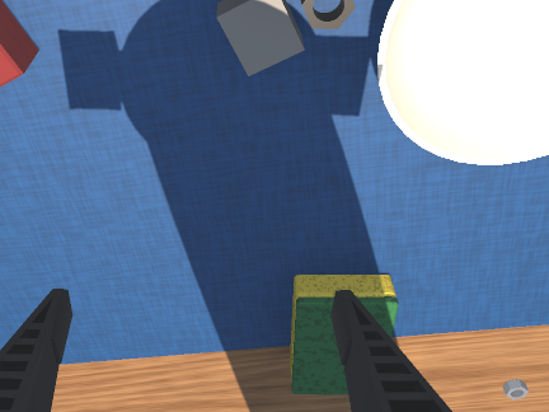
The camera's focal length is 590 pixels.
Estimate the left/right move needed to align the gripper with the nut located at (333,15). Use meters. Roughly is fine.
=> 0.06 m right
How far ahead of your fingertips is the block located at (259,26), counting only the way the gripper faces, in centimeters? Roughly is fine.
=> 13 cm
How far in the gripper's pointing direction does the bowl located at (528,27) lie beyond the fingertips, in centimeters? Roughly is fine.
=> 14 cm
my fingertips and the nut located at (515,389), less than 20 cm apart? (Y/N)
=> N
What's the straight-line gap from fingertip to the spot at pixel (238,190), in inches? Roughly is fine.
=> 7 in
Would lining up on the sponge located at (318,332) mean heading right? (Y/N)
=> Y
